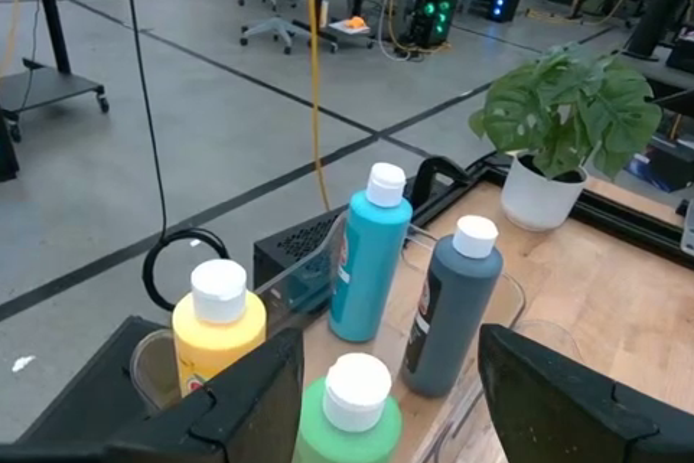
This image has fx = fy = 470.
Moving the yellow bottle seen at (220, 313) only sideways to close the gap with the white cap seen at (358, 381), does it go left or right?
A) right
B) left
A

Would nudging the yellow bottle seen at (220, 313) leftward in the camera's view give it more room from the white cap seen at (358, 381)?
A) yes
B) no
A

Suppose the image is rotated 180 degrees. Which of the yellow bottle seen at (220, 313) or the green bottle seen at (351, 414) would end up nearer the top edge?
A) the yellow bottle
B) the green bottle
B

